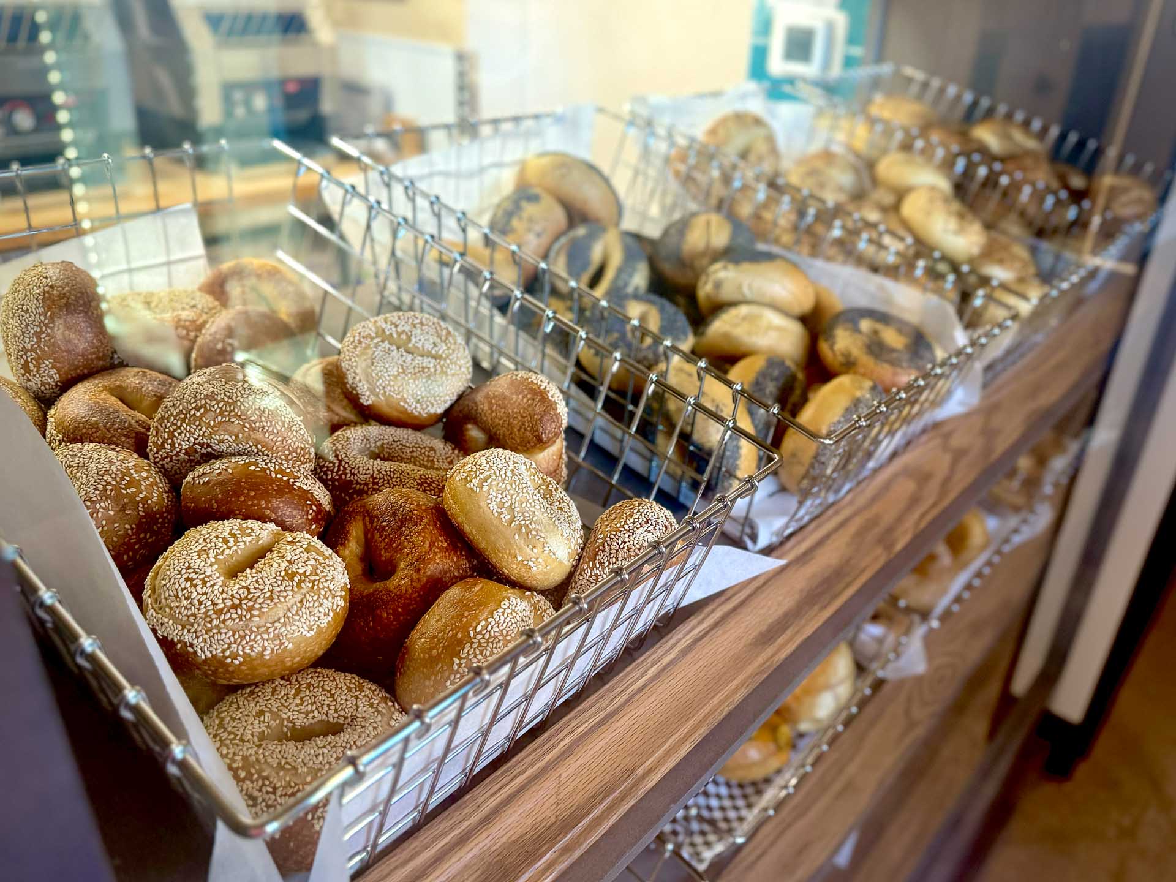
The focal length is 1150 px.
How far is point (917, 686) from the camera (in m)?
1.281
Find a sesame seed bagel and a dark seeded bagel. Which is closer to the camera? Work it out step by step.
Sesame seed bagel: pixel (246, 601), depth ≈ 58.5 cm
Dark seeded bagel: pixel (875, 347), depth ≈ 92.5 cm
Compare the depths: 58.5 < 92.5
Answer: sesame seed bagel
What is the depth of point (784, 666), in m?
0.732
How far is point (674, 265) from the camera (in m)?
1.045
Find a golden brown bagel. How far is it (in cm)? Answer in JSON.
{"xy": [393, 574], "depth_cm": 65.6}
